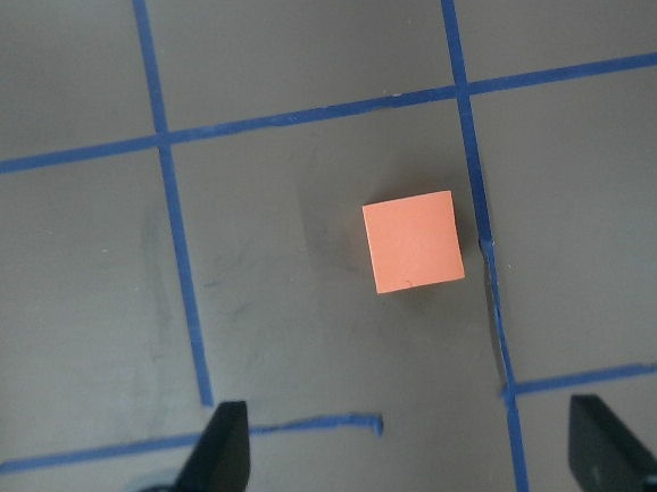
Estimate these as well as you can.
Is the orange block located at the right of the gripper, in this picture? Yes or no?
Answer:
Yes
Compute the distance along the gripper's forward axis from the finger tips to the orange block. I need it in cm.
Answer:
21.1
